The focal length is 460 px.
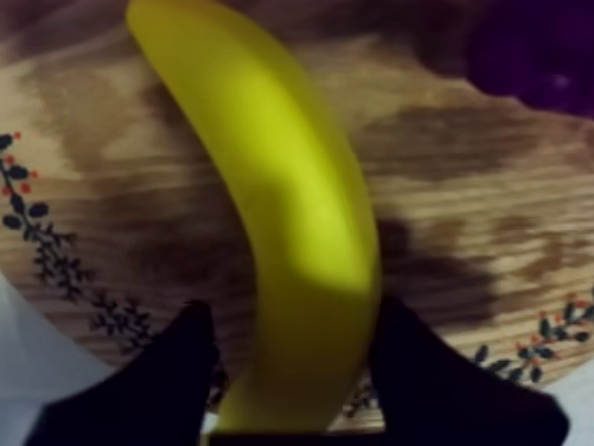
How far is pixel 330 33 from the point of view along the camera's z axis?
12.5 centimetres

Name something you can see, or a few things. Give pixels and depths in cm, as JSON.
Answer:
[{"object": "round wooden board", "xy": [480, 154], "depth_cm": 14.0}, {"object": "yellow banana", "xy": [279, 202], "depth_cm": 10.4}]

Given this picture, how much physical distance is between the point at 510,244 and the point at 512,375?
0.182 ft

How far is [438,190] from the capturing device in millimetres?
145

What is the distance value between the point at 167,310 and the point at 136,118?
2.63 inches

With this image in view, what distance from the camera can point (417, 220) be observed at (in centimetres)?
14.8

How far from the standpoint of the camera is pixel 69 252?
0.145 metres

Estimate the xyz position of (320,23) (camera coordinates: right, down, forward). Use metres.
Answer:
(0.007, -0.058, 0.124)

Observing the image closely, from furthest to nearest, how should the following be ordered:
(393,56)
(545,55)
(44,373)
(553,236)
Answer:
(44,373) > (553,236) > (393,56) > (545,55)

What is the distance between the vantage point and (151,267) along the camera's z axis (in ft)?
0.491

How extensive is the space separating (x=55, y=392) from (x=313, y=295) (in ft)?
0.498

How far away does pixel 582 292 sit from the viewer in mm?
152

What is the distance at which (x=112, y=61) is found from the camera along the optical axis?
126 millimetres

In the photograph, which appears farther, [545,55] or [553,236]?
[553,236]

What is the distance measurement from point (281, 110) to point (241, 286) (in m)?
0.072

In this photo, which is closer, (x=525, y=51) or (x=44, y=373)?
(x=525, y=51)

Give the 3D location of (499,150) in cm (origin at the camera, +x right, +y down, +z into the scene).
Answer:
(6.7, -2.4, 13.9)

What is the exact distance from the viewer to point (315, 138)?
0.102 metres
